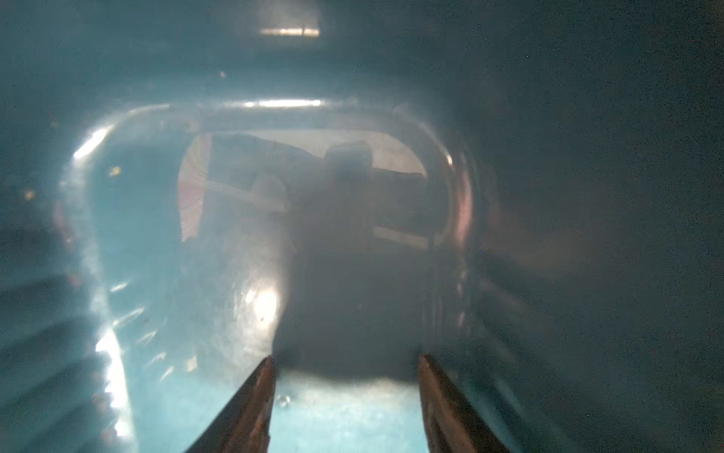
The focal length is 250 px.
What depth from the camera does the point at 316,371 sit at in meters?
0.10

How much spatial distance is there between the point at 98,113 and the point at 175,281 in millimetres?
55

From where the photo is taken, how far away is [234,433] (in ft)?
0.20

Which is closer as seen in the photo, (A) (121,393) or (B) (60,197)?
(B) (60,197)

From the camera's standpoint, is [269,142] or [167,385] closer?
[269,142]

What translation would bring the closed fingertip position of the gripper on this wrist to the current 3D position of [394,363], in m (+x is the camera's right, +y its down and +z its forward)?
(0.016, -0.001, 0.003)

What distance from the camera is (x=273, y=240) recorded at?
91 mm

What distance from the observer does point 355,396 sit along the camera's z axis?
0.334 ft

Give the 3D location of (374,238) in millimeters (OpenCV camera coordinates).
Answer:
(8, 4, 91)

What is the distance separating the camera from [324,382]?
100 mm

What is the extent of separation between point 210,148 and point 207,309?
0.06 meters

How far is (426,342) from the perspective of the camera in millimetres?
98

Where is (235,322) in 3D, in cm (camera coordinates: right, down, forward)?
(-4.5, 3.4, 9.7)

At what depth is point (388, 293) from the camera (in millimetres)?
94

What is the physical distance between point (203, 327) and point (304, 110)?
84mm

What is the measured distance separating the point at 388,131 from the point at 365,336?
0.07 metres

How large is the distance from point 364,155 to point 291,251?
4.1 cm

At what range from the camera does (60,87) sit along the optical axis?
0.07m

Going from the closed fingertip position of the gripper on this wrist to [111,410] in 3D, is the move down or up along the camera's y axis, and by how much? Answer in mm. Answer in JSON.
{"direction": "down", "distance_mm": 21}

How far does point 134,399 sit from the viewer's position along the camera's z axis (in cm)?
10.5

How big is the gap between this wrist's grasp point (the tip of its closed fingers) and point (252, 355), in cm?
4.0

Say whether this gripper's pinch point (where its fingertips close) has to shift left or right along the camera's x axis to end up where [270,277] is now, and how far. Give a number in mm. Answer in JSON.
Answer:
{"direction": "left", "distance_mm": 31}

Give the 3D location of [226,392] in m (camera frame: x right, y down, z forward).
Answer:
(-0.051, 0.063, 0.104)

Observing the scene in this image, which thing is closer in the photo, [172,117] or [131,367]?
[172,117]

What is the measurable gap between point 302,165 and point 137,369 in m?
0.10
